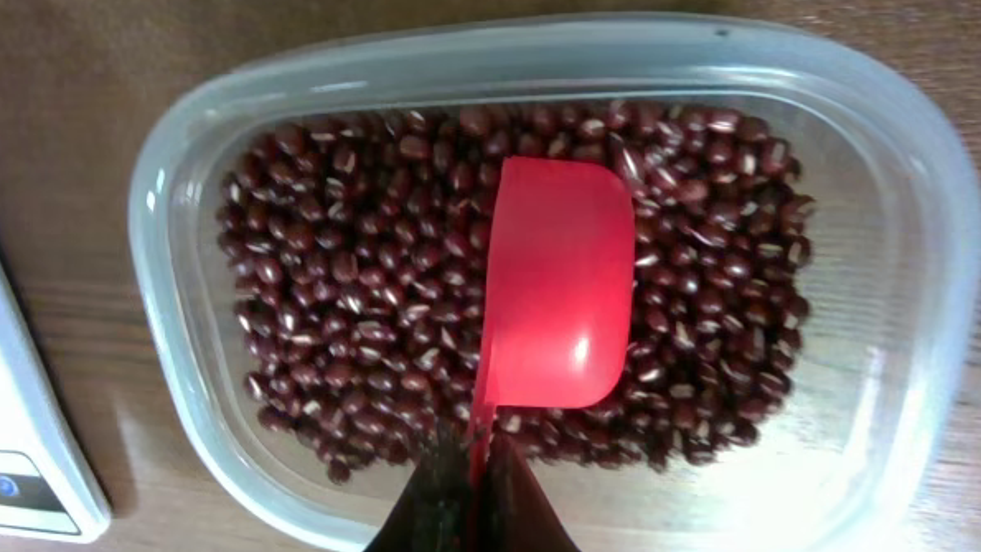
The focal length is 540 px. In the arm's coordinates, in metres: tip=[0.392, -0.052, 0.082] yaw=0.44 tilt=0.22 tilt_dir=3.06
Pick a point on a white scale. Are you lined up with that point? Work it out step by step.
White scale: at (30, 493)
Where the gripper would land: (535, 283)
Gap right in the image ≈ -0.231 m
Gap up in the image ≈ -0.117 m
Image right, in the arm's axes = (cos(yaw), sin(yaw)) = (cos(0.44), sin(0.44)) = (0.905, 0.426)
Image up, in the arm's axes = (-sin(yaw), cos(yaw)) = (-0.426, 0.905)
Move = gap right × image right + gap up × image up = -0.231 × (0.905, 0.426) + (-0.117) × (-0.426, 0.905) = (-0.159, -0.204) m
Target = tip + move = (0.392, -0.052) + (-0.159, -0.204) = (0.233, -0.256) m
Length of the move = √((-0.159)² + (-0.204)²) = 0.259 m
Lined up (within 0.02 m)? 0.259 ≥ 0.02, so no
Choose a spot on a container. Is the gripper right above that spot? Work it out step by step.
Container: at (800, 495)
Where the gripper would land: (535, 283)
Gap right in the image ≈ 0.095 m
Gap up in the image ≈ -0.072 m
Image right, in the arm's axes = (cos(yaw), sin(yaw)) = (cos(0.44), sin(0.44)) = (0.905, 0.426)
Image up, in the arm's axes = (-sin(yaw), cos(yaw)) = (-0.426, 0.905)
Move = gap right × image right + gap up × image up = 0.095 × (0.905, 0.426) + (-0.072) × (-0.426, 0.905) = (0.117, -0.025) m
Target = tip + move = (0.392, -0.052) + (0.117, -0.025) = (0.509, -0.077) m
Length of the move = √(0.117² + (-0.025)²) = 0.120 m
Lined up (within 0.02 m)? 0.120 ≥ 0.02, so no
